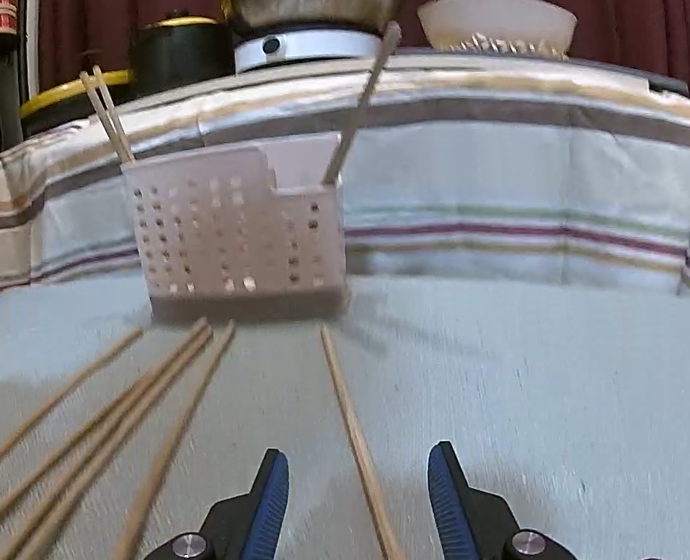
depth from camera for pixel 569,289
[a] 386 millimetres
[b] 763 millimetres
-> a
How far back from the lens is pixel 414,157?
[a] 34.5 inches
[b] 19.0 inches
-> b
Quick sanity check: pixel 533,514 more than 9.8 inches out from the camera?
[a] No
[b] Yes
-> a
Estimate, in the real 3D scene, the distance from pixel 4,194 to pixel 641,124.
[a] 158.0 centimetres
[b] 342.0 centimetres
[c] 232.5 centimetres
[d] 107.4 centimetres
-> d
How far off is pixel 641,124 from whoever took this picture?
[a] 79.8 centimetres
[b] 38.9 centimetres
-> b
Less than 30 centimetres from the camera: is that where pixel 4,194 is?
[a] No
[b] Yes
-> a
